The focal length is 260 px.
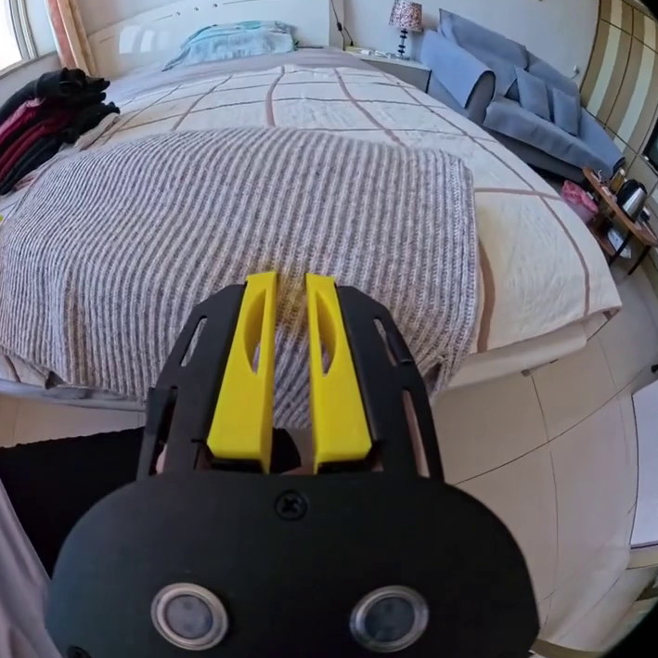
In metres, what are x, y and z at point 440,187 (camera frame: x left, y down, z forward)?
(-0.092, -0.110, 0.178)

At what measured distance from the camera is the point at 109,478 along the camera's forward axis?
170mm

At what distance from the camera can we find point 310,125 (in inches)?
12.96

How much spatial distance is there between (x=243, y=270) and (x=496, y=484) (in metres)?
0.916

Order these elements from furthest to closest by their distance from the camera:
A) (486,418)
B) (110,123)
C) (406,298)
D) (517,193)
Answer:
(486,418), (110,123), (517,193), (406,298)

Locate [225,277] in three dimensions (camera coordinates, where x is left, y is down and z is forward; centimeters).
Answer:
(6.2, -3.1, 14.4)

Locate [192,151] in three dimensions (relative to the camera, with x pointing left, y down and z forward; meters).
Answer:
(0.110, -0.146, 0.163)

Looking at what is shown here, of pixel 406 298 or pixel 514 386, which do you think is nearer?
pixel 406 298

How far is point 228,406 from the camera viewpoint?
2.63 inches

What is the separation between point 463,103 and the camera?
1.066 m

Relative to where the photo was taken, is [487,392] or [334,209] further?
[487,392]

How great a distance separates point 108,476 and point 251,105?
0.636 m

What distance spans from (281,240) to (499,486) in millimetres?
920

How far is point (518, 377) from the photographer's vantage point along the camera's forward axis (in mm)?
804

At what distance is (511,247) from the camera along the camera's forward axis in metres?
0.220

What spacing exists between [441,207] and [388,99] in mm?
501

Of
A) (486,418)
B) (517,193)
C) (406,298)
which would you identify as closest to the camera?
(406,298)

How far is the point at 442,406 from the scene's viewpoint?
2.414 ft

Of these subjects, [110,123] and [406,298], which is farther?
[110,123]

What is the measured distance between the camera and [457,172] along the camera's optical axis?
181 millimetres

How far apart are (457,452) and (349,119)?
2.809ft

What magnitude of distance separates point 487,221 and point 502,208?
46mm

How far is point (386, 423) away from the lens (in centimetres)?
6.9
